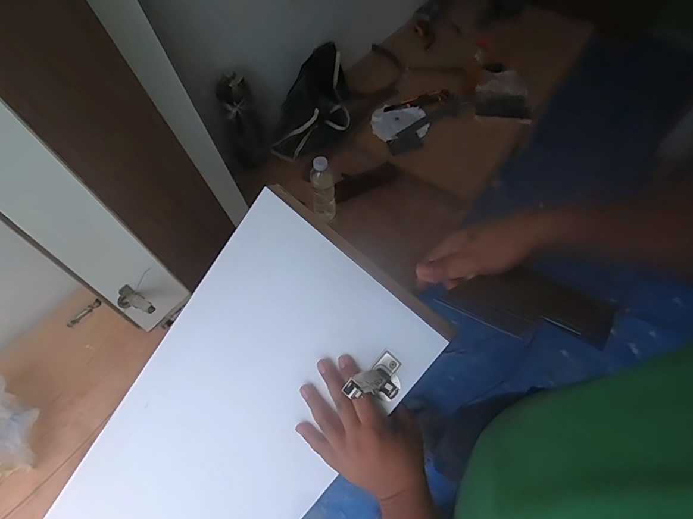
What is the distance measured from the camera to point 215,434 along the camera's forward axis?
0.669 m

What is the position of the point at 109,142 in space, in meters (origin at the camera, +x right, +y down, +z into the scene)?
(-0.337, -0.166, 0.533)

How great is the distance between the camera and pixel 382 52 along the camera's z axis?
4.454 feet

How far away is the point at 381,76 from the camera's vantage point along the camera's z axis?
1.359 metres

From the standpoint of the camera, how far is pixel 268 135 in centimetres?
105.5

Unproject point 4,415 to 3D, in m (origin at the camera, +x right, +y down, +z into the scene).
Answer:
(-0.612, 0.279, 0.671)

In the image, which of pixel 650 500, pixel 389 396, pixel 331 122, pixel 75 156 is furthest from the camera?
pixel 331 122

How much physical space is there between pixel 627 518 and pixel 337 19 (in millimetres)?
1365

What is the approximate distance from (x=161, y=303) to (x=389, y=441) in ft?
1.940

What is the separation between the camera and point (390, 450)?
400 mm

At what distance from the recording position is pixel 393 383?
16.56 inches

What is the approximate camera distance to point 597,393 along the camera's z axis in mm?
279

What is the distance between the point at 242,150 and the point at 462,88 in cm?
78.1

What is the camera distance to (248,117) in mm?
939

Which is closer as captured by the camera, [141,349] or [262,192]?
[262,192]

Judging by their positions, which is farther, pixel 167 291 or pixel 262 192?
pixel 167 291

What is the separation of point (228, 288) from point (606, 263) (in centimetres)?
53.5

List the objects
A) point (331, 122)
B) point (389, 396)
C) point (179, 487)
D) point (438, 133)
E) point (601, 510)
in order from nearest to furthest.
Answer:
point (601, 510), point (389, 396), point (179, 487), point (331, 122), point (438, 133)

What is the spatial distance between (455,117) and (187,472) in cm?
115.0

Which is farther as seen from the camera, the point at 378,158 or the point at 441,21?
the point at 441,21

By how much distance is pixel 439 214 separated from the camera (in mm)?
938

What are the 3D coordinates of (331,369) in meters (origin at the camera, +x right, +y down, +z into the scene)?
(-0.018, 0.129, 0.440)

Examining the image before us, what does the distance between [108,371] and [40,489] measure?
0.714 feet
